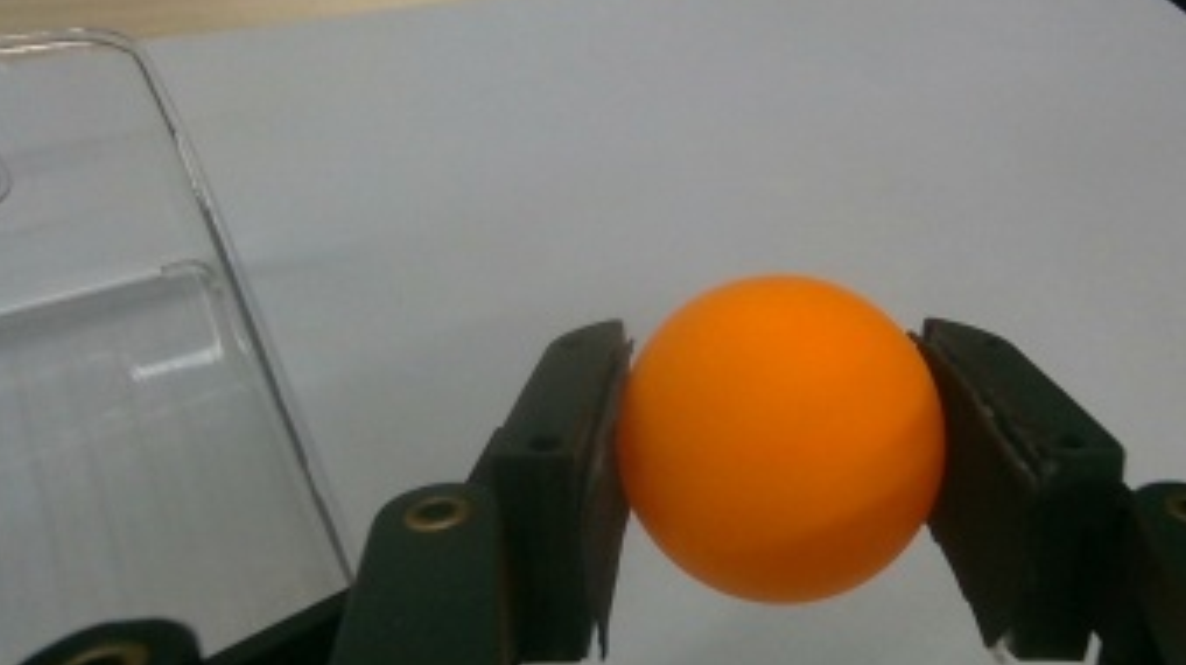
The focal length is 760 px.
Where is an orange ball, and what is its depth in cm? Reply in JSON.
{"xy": [778, 421], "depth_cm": 6.9}
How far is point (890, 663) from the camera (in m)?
0.205
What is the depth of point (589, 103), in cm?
30.7
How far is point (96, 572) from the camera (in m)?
0.174
